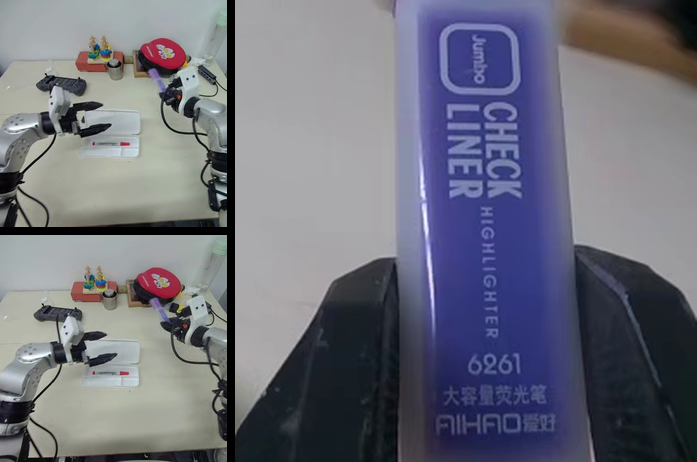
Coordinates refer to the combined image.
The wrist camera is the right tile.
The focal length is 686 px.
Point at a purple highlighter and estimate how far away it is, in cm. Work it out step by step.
Position in the image: (485, 161)
Opposite edges: (400, 175), (566, 170)
Apparent size = √((566 - 400)² + (175 - 170)²) = 166 px
Actual size ≈ 2.3 cm
Distance from the camera = focal length · actual size / apparent size = 686 · 2.3 / 166 = 9.5 cm
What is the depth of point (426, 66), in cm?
9.9
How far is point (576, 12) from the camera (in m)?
0.409
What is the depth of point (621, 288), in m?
0.080
